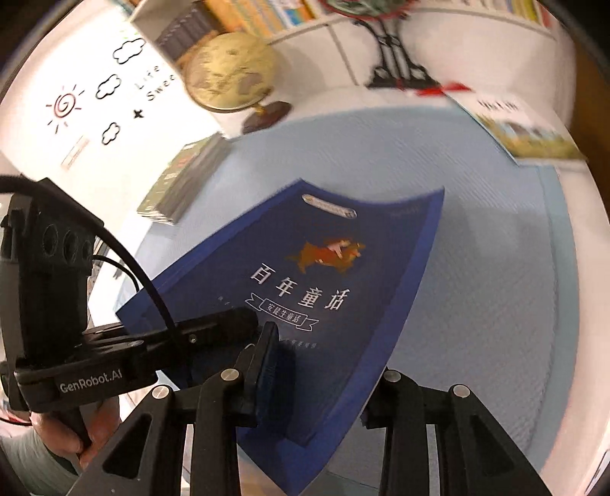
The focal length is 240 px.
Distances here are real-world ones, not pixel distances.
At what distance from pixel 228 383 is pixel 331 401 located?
1.76 inches

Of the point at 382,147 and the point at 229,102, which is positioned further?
the point at 229,102

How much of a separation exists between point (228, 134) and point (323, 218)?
54.9 centimetres

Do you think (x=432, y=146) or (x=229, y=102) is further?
(x=229, y=102)

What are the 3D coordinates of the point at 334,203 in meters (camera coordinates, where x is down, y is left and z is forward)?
(-0.070, -0.028, 0.245)

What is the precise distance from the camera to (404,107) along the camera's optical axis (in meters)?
0.311

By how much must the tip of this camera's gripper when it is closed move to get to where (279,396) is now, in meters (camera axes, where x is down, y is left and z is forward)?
(0.024, 0.015, -0.029)

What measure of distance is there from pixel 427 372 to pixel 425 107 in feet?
1.296

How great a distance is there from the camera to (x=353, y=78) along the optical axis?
382 mm

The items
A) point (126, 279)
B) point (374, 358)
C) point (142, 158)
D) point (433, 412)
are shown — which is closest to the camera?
point (433, 412)

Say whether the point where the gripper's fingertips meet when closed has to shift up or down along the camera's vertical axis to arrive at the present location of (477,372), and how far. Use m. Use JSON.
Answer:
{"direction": "down", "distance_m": 0.041}

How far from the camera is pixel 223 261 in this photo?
185 mm

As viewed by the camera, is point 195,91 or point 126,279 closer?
point 195,91

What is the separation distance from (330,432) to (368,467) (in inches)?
4.39

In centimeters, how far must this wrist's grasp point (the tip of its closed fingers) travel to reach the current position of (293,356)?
1.6

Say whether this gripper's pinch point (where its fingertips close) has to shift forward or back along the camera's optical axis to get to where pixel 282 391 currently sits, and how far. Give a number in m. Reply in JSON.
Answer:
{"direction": "back", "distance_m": 0.027}

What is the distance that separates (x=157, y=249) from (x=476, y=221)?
52.0cm

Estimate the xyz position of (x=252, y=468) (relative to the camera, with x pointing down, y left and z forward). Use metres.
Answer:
(0.192, 0.053, 0.162)

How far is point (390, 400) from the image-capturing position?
0.241 feet

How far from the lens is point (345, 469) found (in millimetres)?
136

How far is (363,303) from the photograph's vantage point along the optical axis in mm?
137

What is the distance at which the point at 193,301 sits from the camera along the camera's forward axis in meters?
0.157

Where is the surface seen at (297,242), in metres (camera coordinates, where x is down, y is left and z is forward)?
(-0.024, 0.009, 0.206)

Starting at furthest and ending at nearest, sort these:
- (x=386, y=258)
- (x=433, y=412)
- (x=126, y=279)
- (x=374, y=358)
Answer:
(x=126, y=279), (x=386, y=258), (x=374, y=358), (x=433, y=412)

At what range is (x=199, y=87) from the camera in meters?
0.319

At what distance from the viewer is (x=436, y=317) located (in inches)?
6.50

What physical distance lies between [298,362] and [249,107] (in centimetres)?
51.7
